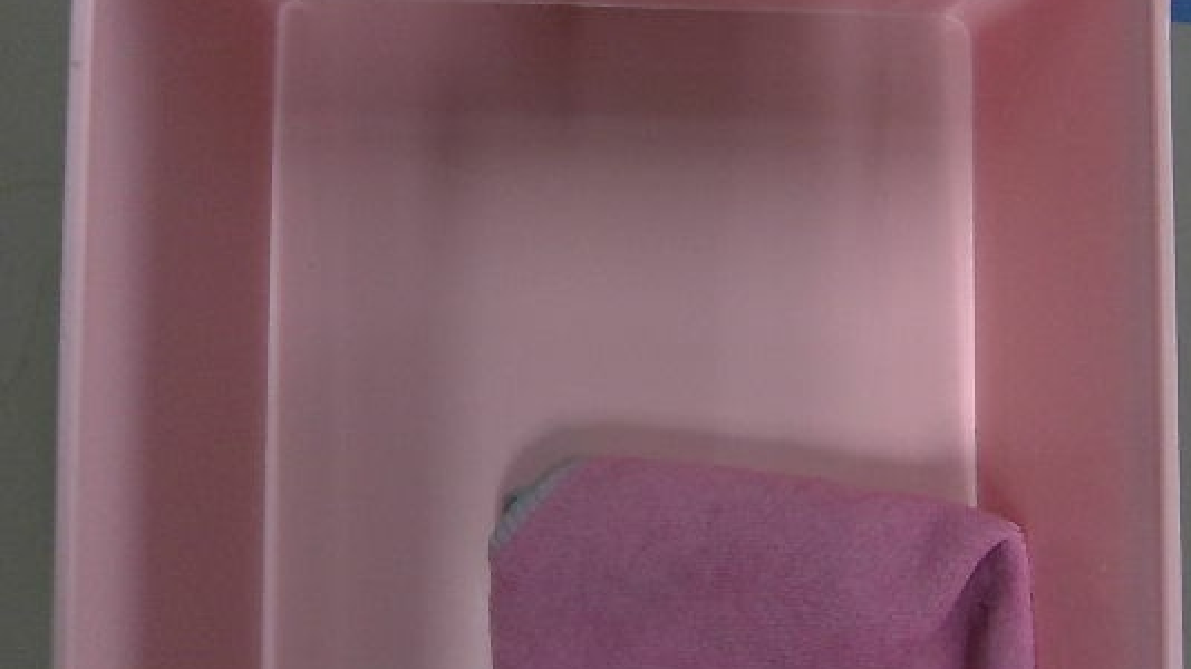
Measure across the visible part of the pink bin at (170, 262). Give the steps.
Actual size ≈ 24.7 cm
Edge pixels: (65, 294), (1172, 294)
Size in pixels = 1172 - 65 = 1107 px
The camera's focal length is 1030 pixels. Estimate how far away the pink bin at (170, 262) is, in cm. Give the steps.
Distance from the camera = focal length × actual size / size in pixels = 1030 × 24.7 / 1107 = 23.0 cm
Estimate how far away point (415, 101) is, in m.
0.322
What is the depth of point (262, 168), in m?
0.309
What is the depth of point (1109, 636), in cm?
26.4
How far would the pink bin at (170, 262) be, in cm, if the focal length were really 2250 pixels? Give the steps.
Distance from the camera = focal length × actual size / size in pixels = 2250 × 24.7 / 1107 = 50.2 cm
